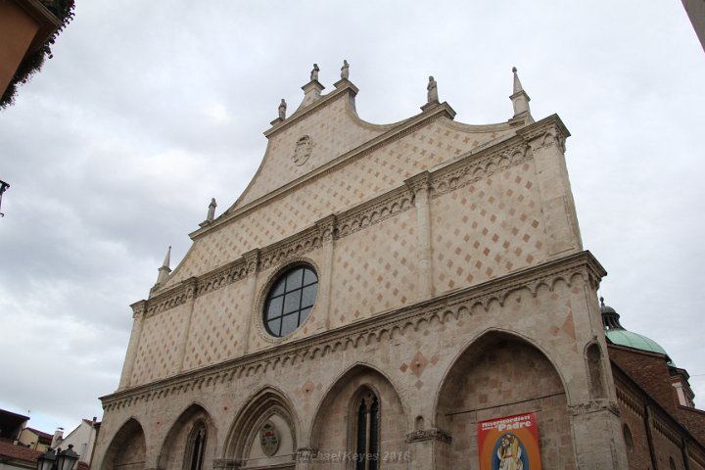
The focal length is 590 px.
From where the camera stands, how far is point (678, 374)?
34.3 m

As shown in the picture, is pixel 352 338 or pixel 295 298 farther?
pixel 295 298

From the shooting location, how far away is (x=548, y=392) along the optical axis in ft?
35.3

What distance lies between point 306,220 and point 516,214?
22.9 ft

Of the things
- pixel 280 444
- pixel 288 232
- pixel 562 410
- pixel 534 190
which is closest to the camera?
pixel 562 410

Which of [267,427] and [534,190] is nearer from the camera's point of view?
[534,190]

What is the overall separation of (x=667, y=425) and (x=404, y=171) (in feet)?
32.2

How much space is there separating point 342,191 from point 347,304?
3655 millimetres

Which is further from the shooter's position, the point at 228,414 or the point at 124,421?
the point at 124,421

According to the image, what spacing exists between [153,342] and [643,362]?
17528mm

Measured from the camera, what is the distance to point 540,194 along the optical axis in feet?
39.8

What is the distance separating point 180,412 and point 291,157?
866cm

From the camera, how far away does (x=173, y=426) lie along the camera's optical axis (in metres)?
17.4

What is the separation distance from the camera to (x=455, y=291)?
1227 cm

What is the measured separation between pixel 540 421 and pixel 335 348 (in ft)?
17.1

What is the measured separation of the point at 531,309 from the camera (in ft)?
36.5

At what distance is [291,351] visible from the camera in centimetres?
1522

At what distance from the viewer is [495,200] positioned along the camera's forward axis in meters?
13.0

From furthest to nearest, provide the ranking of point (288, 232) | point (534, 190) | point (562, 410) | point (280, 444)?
point (288, 232), point (280, 444), point (534, 190), point (562, 410)

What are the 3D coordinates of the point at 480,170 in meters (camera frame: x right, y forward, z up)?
(2.94, 13.62, 1.47)

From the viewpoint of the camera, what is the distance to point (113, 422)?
64.4ft

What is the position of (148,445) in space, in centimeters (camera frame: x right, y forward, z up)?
(-613, 1780, -630)

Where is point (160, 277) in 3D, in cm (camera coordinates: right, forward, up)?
(-719, 2217, -159)
